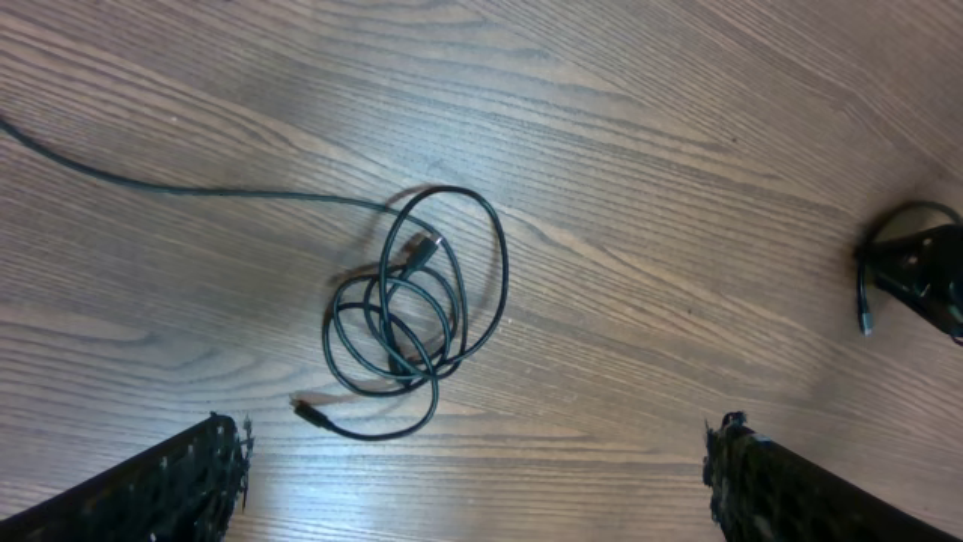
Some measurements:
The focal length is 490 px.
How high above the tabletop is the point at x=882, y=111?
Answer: 0.0 centimeters
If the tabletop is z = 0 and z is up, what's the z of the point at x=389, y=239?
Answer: 1.5 centimeters
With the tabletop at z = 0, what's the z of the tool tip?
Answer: 27.7 centimeters
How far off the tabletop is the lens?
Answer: 36.1 centimeters
